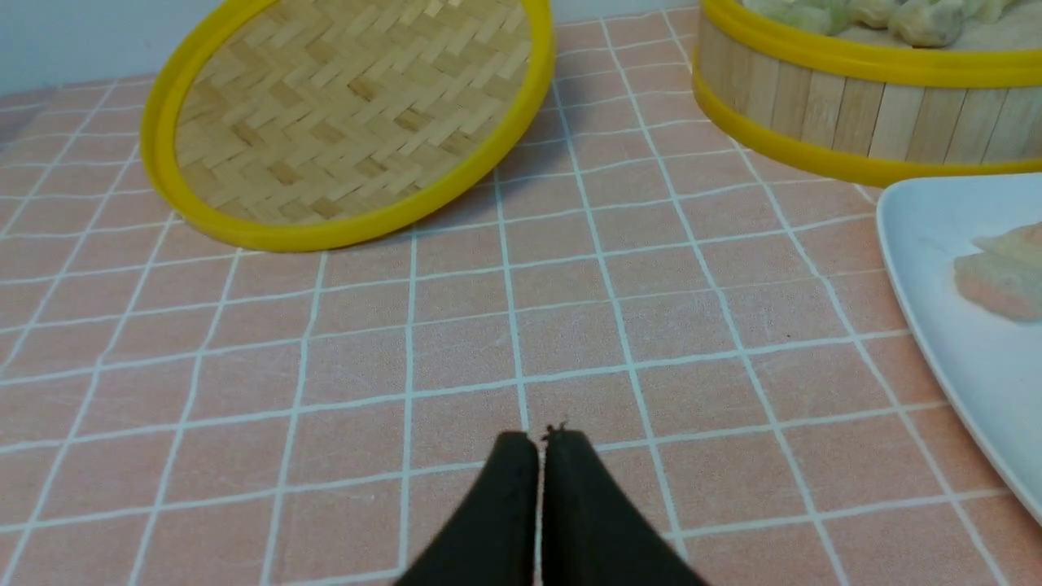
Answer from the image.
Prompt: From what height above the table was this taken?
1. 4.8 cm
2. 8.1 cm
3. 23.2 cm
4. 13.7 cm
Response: 3

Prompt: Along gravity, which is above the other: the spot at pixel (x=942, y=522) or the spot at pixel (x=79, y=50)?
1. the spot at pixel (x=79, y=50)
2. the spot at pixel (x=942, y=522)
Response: 1

